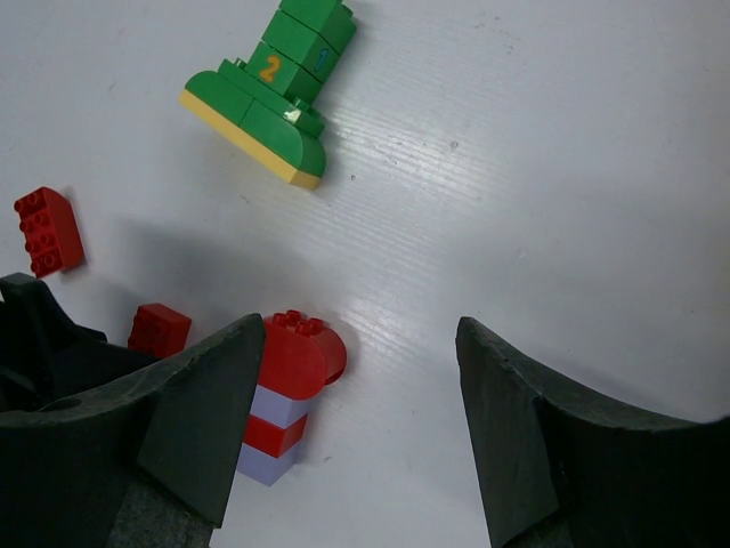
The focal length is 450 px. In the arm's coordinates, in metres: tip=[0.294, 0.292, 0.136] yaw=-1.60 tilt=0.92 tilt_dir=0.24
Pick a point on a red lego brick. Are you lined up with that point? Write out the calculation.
Red lego brick: pixel (49, 227)
Where the gripper would land if lowered straight down: (434, 304)
Gap right in the image ≈ -0.283 m
Gap up in the image ≈ 0.051 m
Image right, in the arm's axes = (cos(yaw), sin(yaw)) = (cos(-1.60), sin(-1.60)) = (-0.029, -1.000)
Image up, in the arm's axes = (-sin(yaw), cos(yaw)) = (1.000, -0.029)
Move = gap right × image right + gap up × image up = -0.283 × (-0.029, -1.000) + 0.051 × (1.000, -0.029) = (0.059, 0.282) m
New position = tip + move = (0.294, 0.292) + (0.059, 0.282) = (0.353, 0.574) m
Distance to move = √(0.059² + 0.282²) = 0.288 m
Lined up (within 0.02 m)? 0.288 ≥ 0.02, so no
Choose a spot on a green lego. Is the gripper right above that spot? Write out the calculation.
Green lego: pixel (290, 37)
Where the gripper would land if lowered straight down: (434, 304)
Gap right in the image ≈ -0.073 m
Gap up in the image ≈ 0.150 m
Image right, in the arm's axes = (cos(yaw), sin(yaw)) = (cos(-1.60), sin(-1.60)) = (-0.029, -1.000)
Image up, in the arm's axes = (-sin(yaw), cos(yaw)) = (1.000, -0.029)
Move = gap right × image right + gap up × image up = -0.073 × (-0.029, -1.000) + 0.150 × (1.000, -0.029) = (0.152, 0.069) m
New position = tip + move = (0.294, 0.292) + (0.152, 0.069) = (0.446, 0.361) m
Distance to move = √(0.152² + 0.069²) = 0.167 m
Lined up (within 0.02 m)? 0.167 ≥ 0.02, so no
